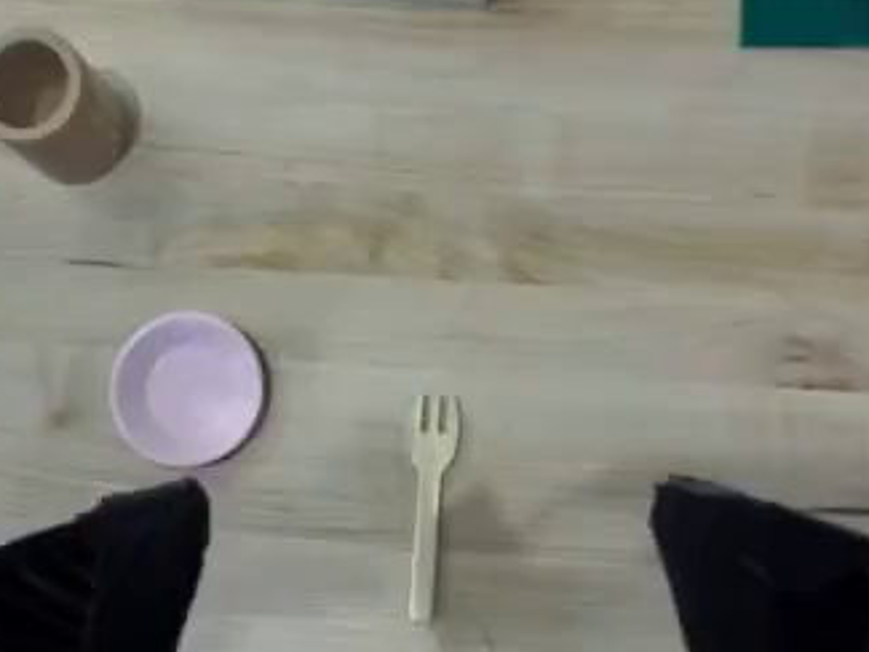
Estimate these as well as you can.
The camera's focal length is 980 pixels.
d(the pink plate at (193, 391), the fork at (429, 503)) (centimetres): 13.4
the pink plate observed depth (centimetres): 50.1
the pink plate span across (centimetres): 8.0
